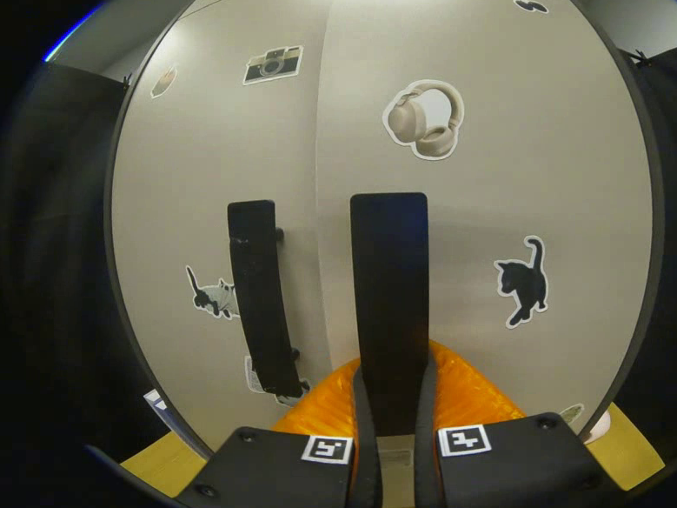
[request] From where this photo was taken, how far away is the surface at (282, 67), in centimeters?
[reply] around 16.0 cm
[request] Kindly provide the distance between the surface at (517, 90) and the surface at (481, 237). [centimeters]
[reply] around 11.9 cm
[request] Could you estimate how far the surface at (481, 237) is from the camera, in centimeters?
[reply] around 14.3 cm
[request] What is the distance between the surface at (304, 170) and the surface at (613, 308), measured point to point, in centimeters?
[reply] around 25.2 cm
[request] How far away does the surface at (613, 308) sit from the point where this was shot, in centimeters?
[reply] around 12.7 cm
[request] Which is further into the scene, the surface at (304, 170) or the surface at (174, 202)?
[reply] the surface at (174, 202)
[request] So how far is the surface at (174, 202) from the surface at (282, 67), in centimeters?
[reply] around 14.0 cm
